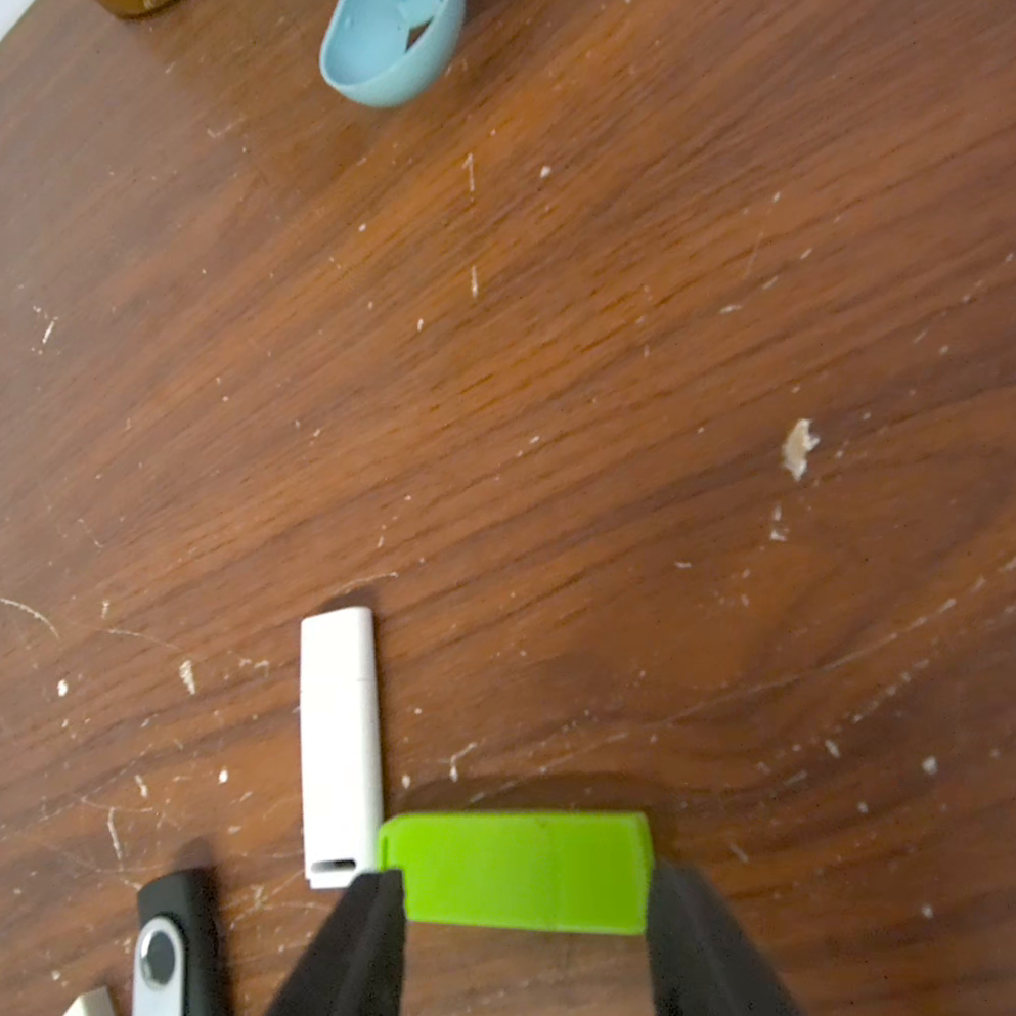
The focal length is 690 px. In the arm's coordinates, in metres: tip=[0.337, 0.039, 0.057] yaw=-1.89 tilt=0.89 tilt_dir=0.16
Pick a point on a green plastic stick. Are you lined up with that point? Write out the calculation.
Green plastic stick: pixel (495, 868)
Where the gripper would land if lowered vertically: (594, 876)
Gap right in the image ≈ -0.020 m
Gap up in the image ≈ 0.000 m
Image right, in the arm's axes = (cos(yaw), sin(yaw)) = (cos(-1.89), sin(-1.89)) = (-0.314, -0.949)
Image up, in the arm's axes = (-sin(yaw), cos(yaw)) = (0.949, -0.314)
Move = gap right × image right + gap up × image up = -0.020 × (-0.314, -0.949) + 0.000 × (0.949, -0.314) = (0.006, 0.019) m
Goal = tip + move = (0.337, 0.039) + (0.006, 0.019) = (0.343, 0.058) m
Length of the move = √(0.006² + 0.019²) = 0.01992 m
Lined up (within 0.02 m)? 0.01992 < 0.02, so yes
